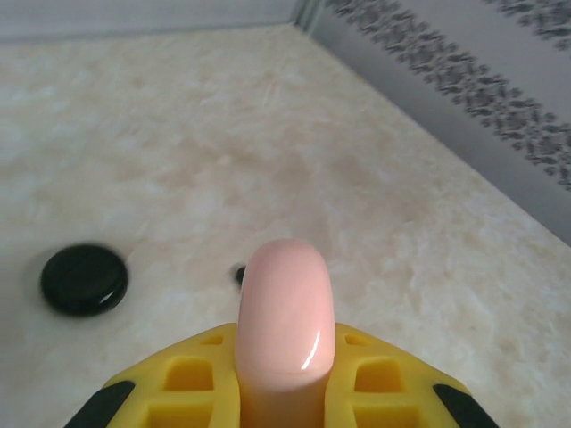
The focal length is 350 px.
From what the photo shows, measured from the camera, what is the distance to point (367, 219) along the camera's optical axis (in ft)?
1.214

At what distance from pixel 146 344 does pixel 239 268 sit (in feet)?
0.281

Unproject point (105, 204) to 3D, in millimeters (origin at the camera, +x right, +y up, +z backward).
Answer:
(-133, 9, -267)

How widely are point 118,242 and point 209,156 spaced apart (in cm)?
12.8

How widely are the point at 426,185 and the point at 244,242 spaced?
0.284 metres

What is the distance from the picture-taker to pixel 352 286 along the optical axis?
0.306 metres

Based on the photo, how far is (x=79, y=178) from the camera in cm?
27.2

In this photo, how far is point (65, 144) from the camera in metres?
0.288

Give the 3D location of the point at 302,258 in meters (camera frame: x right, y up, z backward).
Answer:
(0.005, -0.009, -0.078)

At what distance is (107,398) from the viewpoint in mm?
60

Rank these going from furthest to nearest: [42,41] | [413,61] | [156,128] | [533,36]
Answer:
[413,61]
[533,36]
[42,41]
[156,128]

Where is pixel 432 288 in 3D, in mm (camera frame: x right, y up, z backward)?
(149, -70, -341)

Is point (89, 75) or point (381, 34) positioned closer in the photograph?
point (89, 75)

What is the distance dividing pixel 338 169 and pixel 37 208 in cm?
29.2

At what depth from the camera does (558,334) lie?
1.205ft

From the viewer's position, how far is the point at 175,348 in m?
0.075

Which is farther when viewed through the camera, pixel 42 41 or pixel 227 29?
pixel 227 29

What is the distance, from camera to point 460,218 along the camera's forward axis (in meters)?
0.438

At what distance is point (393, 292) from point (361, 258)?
0.139 feet

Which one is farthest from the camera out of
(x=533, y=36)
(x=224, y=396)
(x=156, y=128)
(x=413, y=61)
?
(x=413, y=61)

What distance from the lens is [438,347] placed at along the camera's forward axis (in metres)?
0.299

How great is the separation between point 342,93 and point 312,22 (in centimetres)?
23.5
